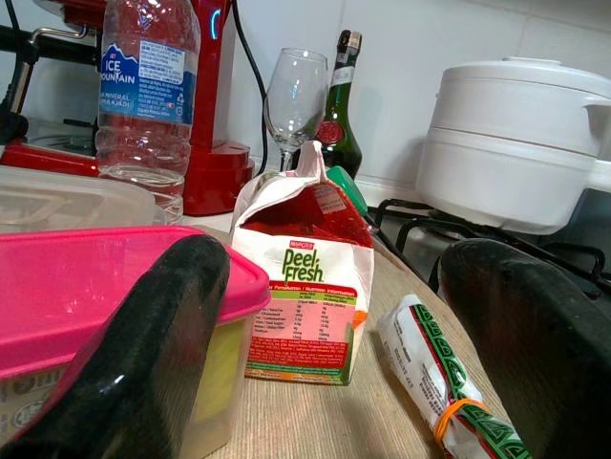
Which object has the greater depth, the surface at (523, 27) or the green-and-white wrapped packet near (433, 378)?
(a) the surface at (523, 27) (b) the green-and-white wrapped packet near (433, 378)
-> a
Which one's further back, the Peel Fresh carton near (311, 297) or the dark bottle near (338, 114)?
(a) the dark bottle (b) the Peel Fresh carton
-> a
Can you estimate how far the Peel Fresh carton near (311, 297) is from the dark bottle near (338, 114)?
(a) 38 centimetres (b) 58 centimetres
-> a
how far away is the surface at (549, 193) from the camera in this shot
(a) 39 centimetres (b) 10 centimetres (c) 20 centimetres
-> a
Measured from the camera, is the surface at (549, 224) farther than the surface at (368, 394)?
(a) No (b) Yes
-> b
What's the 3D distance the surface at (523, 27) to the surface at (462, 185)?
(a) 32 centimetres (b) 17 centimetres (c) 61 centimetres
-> a
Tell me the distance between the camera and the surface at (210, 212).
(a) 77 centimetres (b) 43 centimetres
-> b
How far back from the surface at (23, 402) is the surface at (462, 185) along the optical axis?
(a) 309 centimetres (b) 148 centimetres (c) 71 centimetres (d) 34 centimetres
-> d
